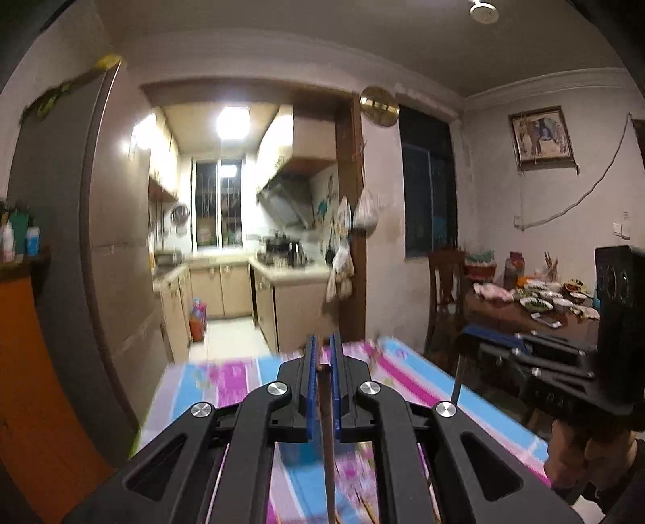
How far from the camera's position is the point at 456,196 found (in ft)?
6.942

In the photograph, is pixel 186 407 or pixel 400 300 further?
pixel 400 300

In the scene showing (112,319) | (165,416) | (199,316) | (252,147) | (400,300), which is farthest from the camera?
(252,147)

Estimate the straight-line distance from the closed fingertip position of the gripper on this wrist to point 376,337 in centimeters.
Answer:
175.3

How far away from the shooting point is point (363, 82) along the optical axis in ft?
4.698

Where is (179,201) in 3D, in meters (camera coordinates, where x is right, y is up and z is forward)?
(-1.937, 1.003, 2.891)

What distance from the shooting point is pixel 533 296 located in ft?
3.259

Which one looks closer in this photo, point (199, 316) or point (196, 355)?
point (196, 355)

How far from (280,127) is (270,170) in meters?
0.487

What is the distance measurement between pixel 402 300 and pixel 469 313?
77.3 centimetres

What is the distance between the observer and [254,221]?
3.441 meters

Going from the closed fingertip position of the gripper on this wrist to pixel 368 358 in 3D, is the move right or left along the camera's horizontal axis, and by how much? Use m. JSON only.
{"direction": "right", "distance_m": 0.143}

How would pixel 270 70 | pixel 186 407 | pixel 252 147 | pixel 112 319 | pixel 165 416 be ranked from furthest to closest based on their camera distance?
pixel 252 147 > pixel 270 70 > pixel 112 319 > pixel 186 407 > pixel 165 416

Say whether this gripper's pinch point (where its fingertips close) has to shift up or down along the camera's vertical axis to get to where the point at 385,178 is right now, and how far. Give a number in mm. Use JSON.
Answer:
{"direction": "up", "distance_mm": 714}

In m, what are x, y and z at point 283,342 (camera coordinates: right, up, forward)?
(-0.292, -0.513, 1.820)

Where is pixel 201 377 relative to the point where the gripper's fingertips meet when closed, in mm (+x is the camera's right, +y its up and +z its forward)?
(-332, -251, 458)

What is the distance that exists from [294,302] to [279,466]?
4.813ft

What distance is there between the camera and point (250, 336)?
256.9cm

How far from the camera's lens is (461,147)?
196.5 centimetres

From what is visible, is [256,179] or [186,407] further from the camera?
[256,179]

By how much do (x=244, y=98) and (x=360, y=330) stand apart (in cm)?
184.9

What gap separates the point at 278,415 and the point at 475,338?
14.0cm

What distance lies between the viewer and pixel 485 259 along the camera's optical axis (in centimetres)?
185.1

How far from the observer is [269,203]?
2.853 m

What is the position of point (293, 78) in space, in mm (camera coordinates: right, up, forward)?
(-186, 1284, 1242)

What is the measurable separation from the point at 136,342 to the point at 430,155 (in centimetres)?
247.2

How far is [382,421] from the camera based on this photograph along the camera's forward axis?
62mm
